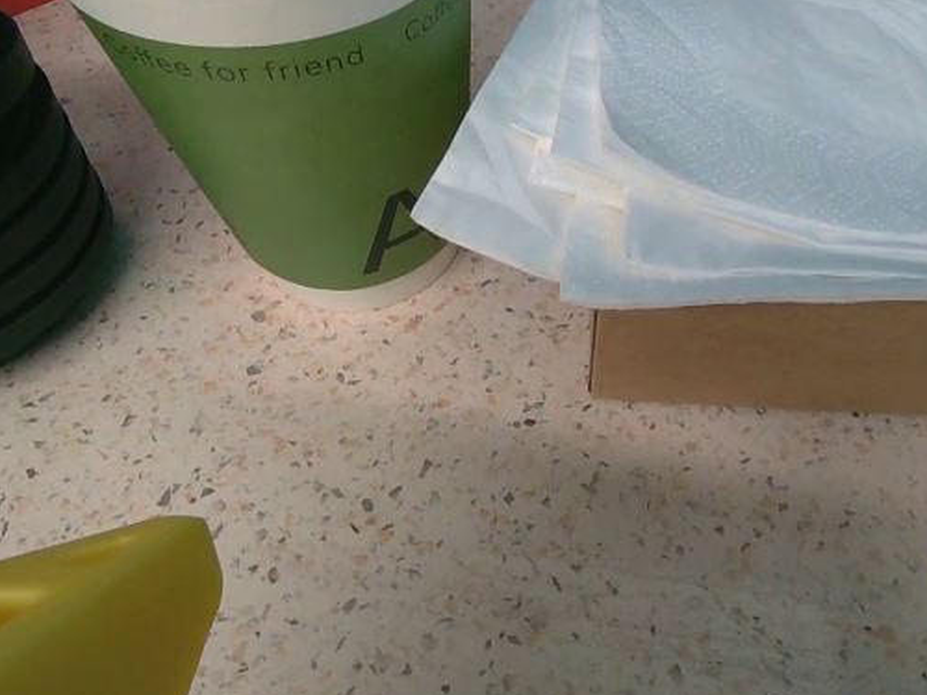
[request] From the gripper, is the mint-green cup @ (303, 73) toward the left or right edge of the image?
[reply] left
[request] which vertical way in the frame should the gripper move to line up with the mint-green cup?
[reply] up
